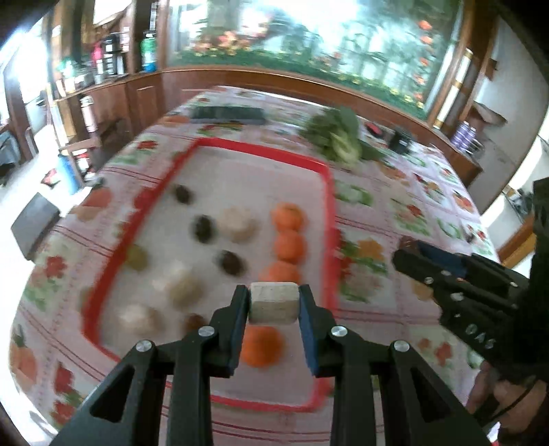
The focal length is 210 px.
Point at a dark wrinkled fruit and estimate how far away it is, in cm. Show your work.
Pixel: (231, 263)
Opposite edges: (219, 257), (244, 270)
Size in the image = √((244 − 219)² + (270 − 257)²) = 28 px
True size ≈ 2.7 cm
Distance = focal length × true size / size in the image = 210 × 2.7 / 28 = 20.2 cm
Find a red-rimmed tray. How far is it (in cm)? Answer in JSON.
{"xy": [98, 301], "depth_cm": 13.5}
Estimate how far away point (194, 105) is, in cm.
41.1
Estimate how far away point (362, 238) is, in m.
0.25
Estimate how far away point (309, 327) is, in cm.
8.4
